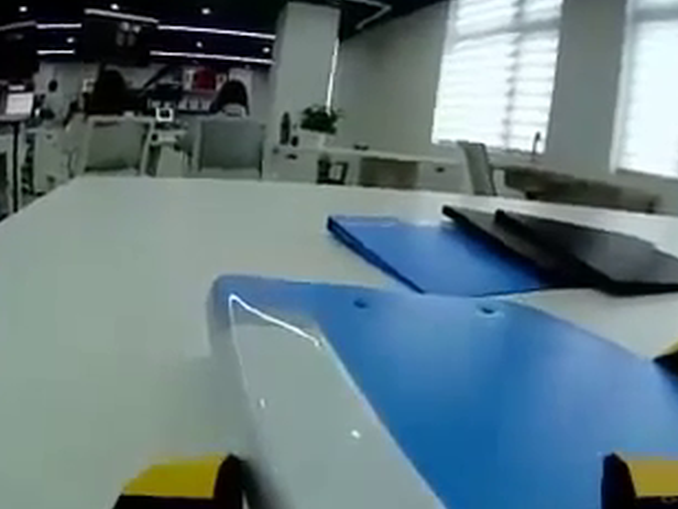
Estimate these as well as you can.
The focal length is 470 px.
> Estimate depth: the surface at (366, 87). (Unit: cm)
approx. 602.0 cm
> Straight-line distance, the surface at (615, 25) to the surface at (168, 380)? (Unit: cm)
approx. 338.6 cm
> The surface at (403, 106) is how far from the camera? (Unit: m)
approx. 5.355 m
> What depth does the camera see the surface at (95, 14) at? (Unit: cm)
approx. 249.3 cm
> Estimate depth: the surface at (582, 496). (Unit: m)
approx. 0.114 m
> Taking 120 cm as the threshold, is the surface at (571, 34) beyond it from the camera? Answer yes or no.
yes
